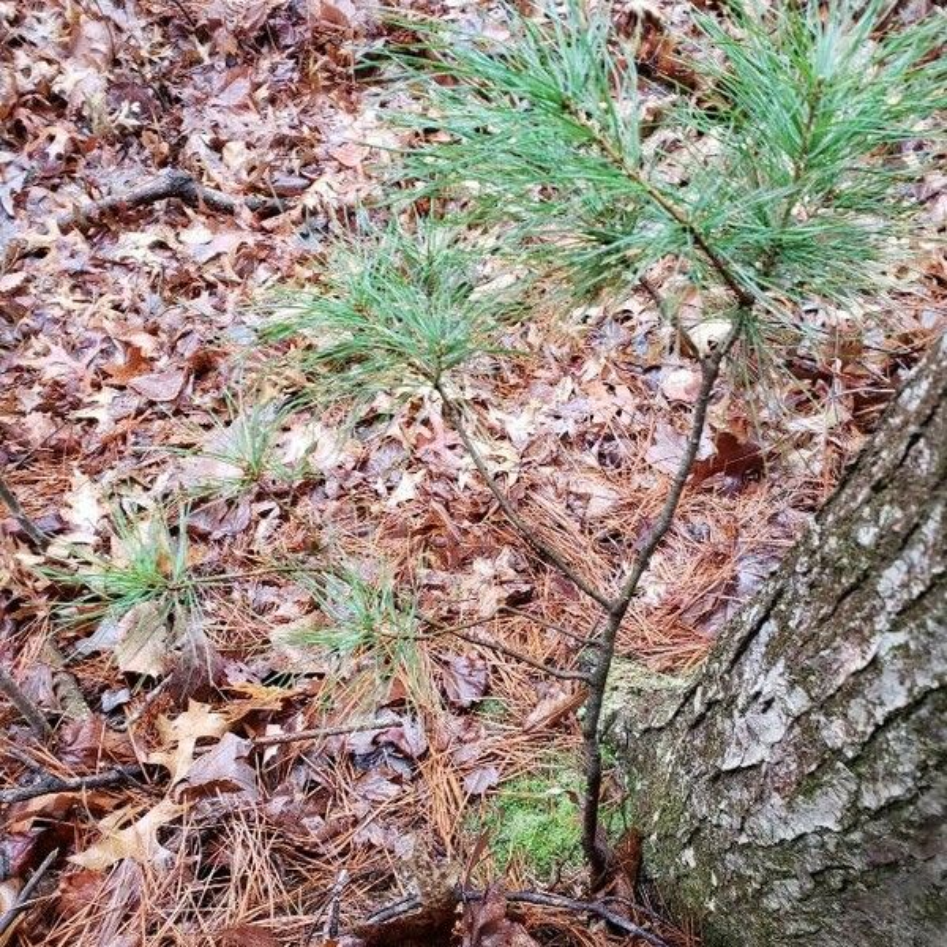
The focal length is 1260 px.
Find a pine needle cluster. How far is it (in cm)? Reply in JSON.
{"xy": [392, 311], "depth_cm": 89.8}
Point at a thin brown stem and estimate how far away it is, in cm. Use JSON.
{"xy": [630, 591], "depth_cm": 91.4}
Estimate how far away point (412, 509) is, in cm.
146.7
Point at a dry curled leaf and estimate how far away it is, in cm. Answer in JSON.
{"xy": [130, 838], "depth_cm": 118.3}
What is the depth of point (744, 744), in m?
0.904
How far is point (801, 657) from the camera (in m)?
0.831
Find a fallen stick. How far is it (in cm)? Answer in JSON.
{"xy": [164, 191], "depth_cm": 208.5}
